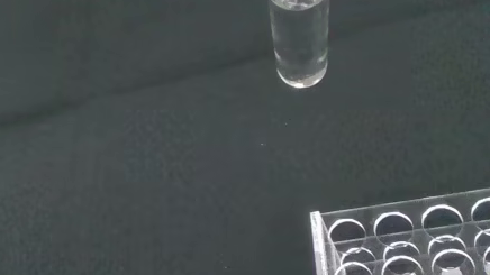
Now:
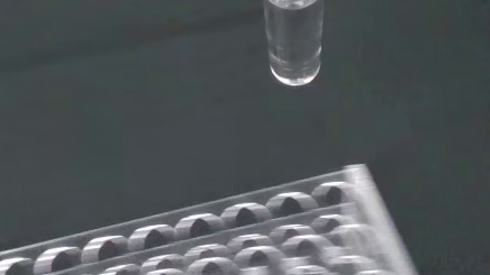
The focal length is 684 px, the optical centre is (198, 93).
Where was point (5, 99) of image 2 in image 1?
[371, 55]
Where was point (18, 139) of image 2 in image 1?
[391, 94]
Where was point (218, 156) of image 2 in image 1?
out of view
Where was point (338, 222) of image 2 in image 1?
out of view
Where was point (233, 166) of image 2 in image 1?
out of view
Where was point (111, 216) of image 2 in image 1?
out of view
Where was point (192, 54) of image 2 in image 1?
out of view
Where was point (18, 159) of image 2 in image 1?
[395, 113]
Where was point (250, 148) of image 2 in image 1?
out of view
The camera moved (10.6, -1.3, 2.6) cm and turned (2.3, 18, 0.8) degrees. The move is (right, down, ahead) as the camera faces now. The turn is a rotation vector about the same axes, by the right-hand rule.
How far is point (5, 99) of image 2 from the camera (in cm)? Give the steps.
In image 1: (371, 55)
Lens distortion: small
Corrected for the turn = (371, 55) rotated by (-2.3, -18, -0.8) degrees = (152, 83)
Parallax in x = 152 - 5 = 147 px
Pixels from centre = 152 - 198 = -46 px
Depth = (focal length * move right - pixels from centre * move ahead) / parallax = (684 * 10.6 - (-46) * 2.6) / 147 = (7250.4 - (-119.6)) / 147 = 7370 / 147 = 50.1 cm
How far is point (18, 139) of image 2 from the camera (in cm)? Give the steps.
In image 1: (391, 94)
Lens distortion: small
Corrected for the turn = (391, 94) rotated by (-2.3, -18, -0.8) degrees = (171, 120)
Parallax in x = 171 - 18 = 153 px
Pixels from centre = 171 - 198 = -27 px
Depth = (focal length * move right - pixels from centre * move ahead) / parallax = (684 * 10.6 - (-27) * 2.6) / 153 = (7250.4 - (-70.2)) / 153 = 7320.6 / 153 = 47.8 cm
